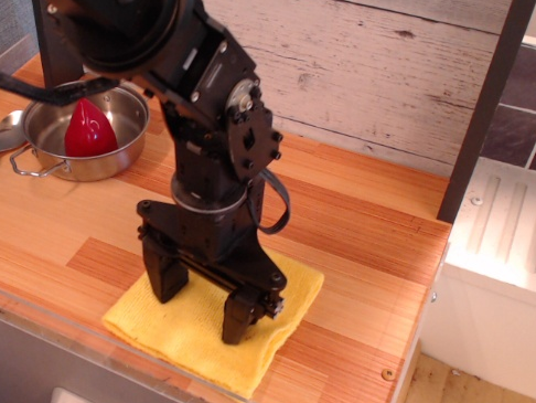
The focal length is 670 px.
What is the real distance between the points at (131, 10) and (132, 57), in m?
0.017
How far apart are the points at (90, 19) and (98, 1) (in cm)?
1.2
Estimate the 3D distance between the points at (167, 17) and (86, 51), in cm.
3.2
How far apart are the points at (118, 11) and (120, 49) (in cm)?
1.5
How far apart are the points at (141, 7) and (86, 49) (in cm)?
2.5
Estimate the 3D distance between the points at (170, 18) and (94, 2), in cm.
2.9
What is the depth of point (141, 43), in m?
0.215
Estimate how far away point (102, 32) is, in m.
0.219
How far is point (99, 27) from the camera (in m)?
0.213
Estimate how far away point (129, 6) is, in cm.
20.8
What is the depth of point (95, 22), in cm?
21.0
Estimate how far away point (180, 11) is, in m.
0.219
